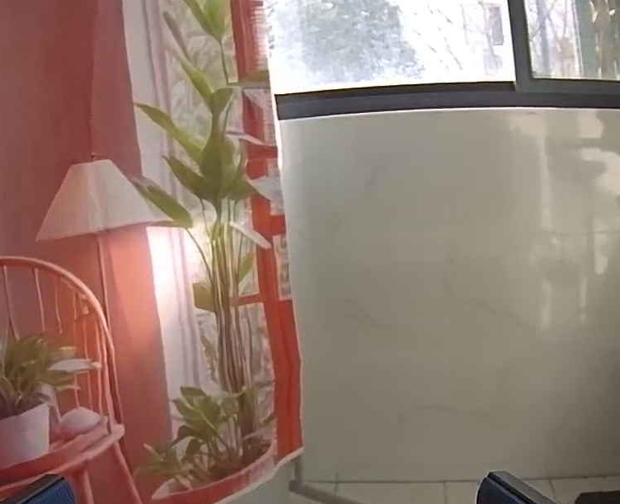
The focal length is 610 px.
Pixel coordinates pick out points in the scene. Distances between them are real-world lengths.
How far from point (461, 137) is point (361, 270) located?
1.358 ft

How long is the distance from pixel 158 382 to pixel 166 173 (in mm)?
394

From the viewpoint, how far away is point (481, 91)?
4.972ft

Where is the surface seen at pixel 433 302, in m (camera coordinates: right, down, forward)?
(0.308, 0.122, 1.516)

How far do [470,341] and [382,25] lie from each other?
33.75 inches

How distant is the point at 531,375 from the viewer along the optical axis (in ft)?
4.943

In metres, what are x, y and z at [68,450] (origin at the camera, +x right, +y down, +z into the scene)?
(-0.415, 0.333, 0.959)

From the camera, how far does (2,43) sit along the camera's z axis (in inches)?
33.59

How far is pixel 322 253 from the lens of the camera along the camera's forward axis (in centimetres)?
153.3

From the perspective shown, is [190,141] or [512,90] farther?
[512,90]

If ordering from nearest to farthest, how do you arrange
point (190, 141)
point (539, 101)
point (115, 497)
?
point (115, 497) < point (190, 141) < point (539, 101)

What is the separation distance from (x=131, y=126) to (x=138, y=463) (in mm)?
627

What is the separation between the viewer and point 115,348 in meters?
1.046

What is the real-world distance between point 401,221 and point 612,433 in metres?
0.819

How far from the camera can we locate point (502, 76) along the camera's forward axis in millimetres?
1532

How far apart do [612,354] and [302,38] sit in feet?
3.836

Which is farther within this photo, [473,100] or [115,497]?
[473,100]

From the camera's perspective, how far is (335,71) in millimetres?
1609

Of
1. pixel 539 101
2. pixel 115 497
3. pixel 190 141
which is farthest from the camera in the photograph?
pixel 539 101

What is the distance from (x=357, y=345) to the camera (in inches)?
61.02

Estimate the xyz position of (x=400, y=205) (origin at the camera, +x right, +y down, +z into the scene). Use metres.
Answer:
(0.220, -0.115, 1.497)

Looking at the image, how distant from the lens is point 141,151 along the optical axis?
1.078m

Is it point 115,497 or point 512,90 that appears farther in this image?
point 512,90
